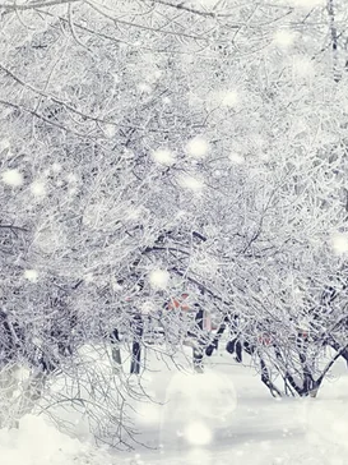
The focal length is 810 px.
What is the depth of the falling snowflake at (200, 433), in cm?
957.0
